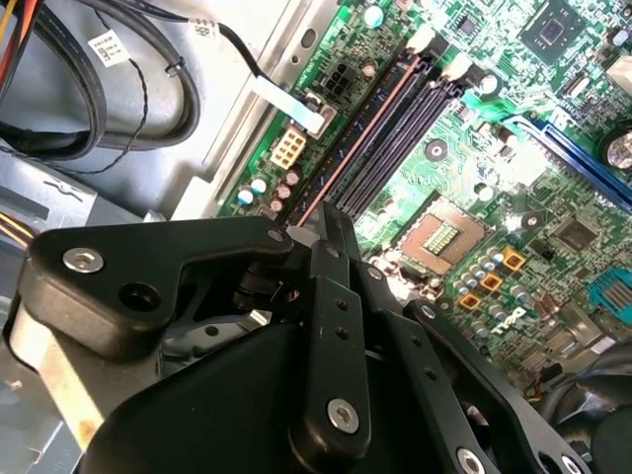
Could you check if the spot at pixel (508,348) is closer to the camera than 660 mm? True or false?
true
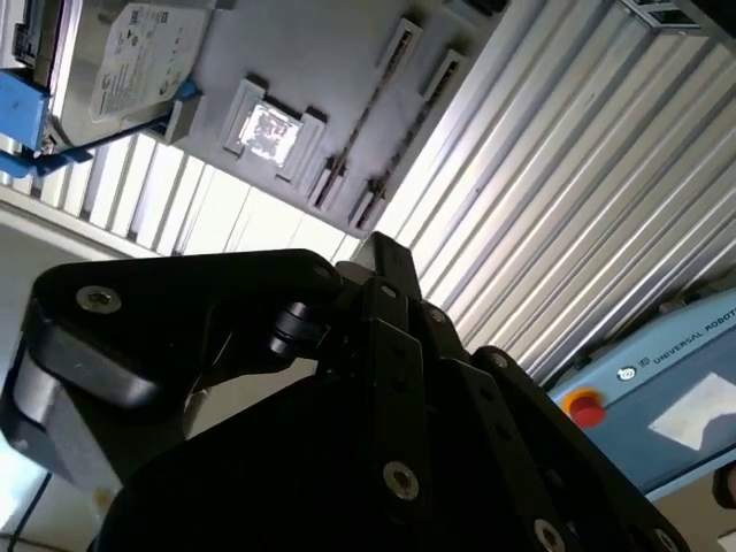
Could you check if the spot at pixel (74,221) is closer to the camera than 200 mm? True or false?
false
